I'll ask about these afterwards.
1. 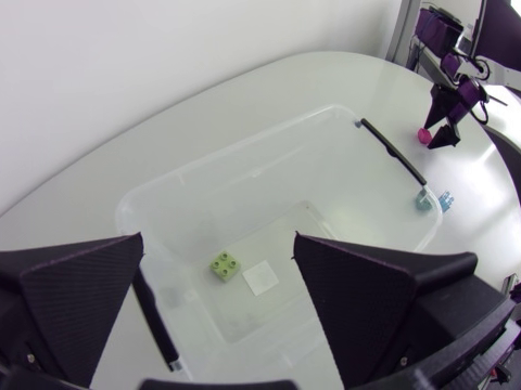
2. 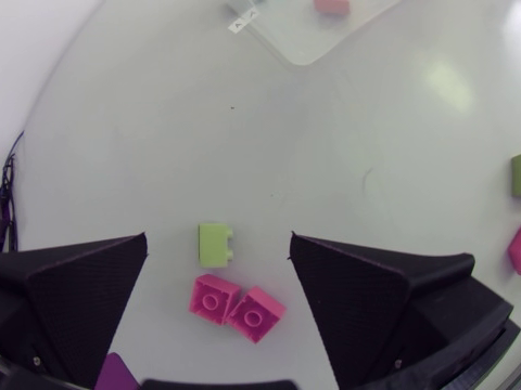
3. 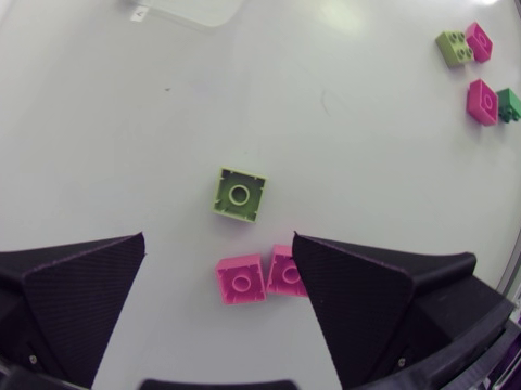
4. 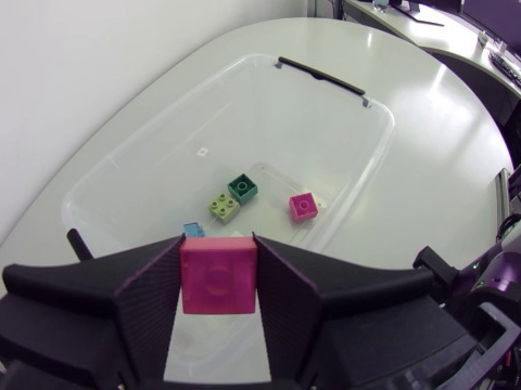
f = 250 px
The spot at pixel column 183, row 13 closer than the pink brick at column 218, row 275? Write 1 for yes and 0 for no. 0
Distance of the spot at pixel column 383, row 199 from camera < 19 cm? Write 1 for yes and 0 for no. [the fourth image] 0
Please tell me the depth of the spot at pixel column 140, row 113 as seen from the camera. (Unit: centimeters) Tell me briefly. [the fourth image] It's about 47.4 cm away.
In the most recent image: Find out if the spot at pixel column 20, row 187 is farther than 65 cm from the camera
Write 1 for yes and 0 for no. 0
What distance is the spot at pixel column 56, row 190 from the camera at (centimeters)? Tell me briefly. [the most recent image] Somewhere near 37.3 cm.
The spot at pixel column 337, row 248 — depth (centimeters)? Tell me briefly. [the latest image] 32.8 cm from the camera.
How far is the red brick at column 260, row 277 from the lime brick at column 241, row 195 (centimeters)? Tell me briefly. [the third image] roughly 6.0 cm
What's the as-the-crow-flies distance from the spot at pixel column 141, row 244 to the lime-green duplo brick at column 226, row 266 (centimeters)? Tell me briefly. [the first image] About 23.8 cm.
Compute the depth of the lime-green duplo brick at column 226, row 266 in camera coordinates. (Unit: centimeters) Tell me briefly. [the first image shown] 32.5 cm.
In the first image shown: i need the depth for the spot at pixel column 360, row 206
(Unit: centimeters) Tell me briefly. Roughly 41.4 cm.
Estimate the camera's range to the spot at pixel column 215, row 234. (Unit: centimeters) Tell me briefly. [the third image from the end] It's 16.6 cm away.
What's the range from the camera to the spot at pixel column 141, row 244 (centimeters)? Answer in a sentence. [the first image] The spot at pixel column 141, row 244 sits about 9.9 cm away.
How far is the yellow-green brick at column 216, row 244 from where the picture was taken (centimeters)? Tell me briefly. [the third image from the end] 16.5 cm.
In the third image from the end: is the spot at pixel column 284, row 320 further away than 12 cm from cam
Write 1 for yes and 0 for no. 1
